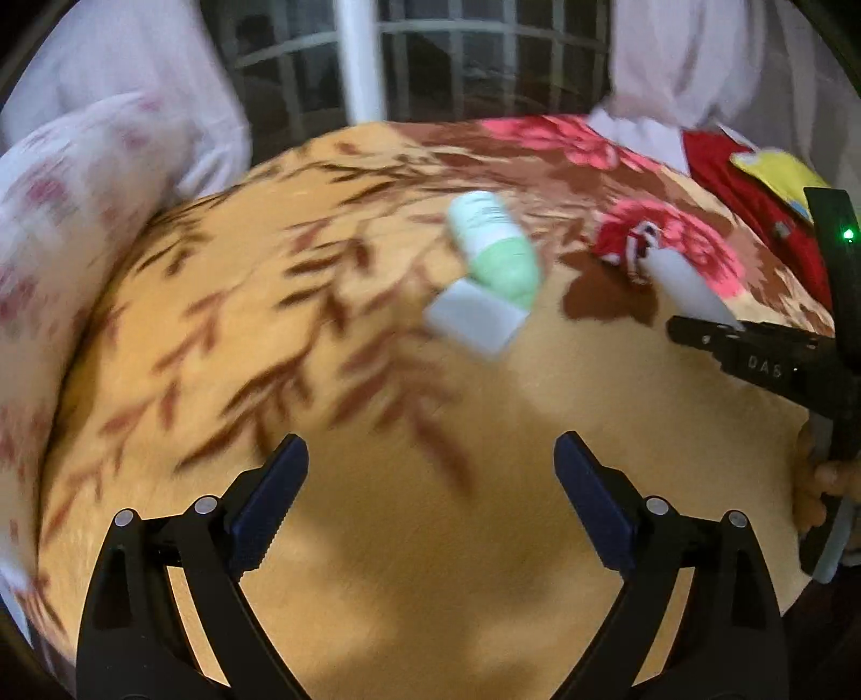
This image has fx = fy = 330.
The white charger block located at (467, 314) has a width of 5 centimetres.
